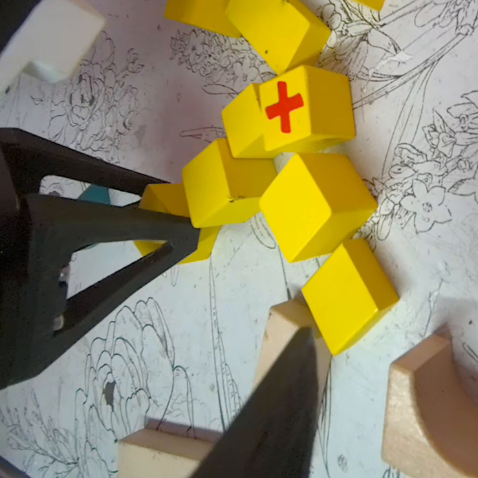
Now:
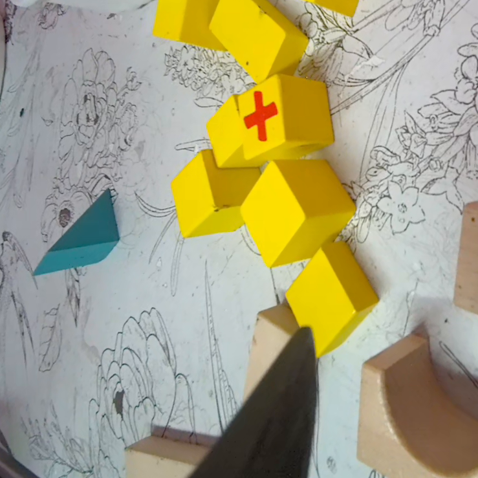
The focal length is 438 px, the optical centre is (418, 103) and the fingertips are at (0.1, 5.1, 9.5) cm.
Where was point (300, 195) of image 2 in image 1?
[326, 190]
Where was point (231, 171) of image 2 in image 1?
[247, 162]
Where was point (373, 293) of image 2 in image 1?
[394, 291]
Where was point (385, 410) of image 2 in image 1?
[413, 411]
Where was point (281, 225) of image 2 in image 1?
[304, 219]
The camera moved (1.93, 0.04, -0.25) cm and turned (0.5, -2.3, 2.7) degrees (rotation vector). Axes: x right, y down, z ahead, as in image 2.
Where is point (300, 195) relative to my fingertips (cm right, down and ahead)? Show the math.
Match in image 1: (326, 190)
Lens distortion: small
Corrected for the turn = (326, 190) rotated by (-0.5, 2.3, -2.7) degrees = (348, 197)
Parallax in x = 348 - 300 = 48 px
Pixels from centre = 348 - 418 = -70 px
Depth = (focal length × move right - pixels from centre × move ahead) / parallax = (438 × 1.93 - (-70) × (-0.25)) / 48 = (845.34 - 17.5) / 48 = 827.84 / 48 = 17.2 cm
Right of the camera ≈ -4.6 cm
Down from the camera ≈ 3.4 cm
From the fingertips = (right, down, depth) - fingertips = (-4.6, 3.4, 17.2) - (0.1, 5.1, 9.5) = (-4.7, -1.7, 7.7) cm
Between the fingers? no
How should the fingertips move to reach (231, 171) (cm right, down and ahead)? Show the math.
Match in image 1: (247, 162)
Lens distortion: small
Corrected for the turn = (247, 162) rotated by (-0.5, 2.3, -2.7) degrees = (270, 172)
Parallax in x = 270 - 231 = 39 px
Pixels from centre = 270 - 418 = -148 px
Depth = (focal length × move right - pixels from centre × move ahead) / parallax = (438 × 1.93 - (-148) × (-0.25)) / 39 = (845.34 - 37) / 39 = 808.34 / 39 = 20.7 cm
Right of the camera ≈ -8.8 cm
Down from the camera ≈ 3.0 cm
From the fingertips = (right, down, depth) - fingertips = (-8.8, 3.0, 20.7) - (0.1, 5.1, 9.5) = (-8.9, -2.1, 11.2) cm
Between the fingers? no
